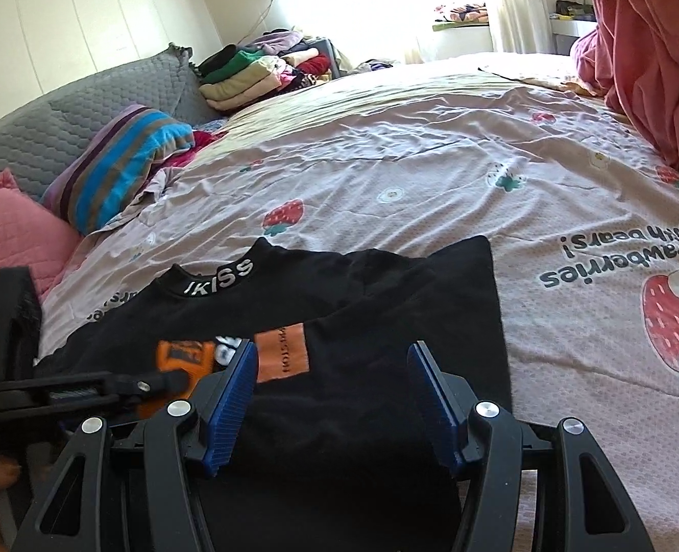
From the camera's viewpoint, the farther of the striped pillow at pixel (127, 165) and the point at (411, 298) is the striped pillow at pixel (127, 165).
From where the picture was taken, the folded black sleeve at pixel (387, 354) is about 19.2 cm away.
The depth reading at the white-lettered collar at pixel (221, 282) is 31.7 cm.
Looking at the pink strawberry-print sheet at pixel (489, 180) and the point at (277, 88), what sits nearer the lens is the pink strawberry-print sheet at pixel (489, 180).
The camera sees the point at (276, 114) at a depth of 107.9 cm.
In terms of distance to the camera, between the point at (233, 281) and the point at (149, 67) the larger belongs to the point at (149, 67).
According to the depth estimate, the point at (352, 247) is 31.8 cm from the camera.
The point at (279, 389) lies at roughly 20.3 cm from the camera.
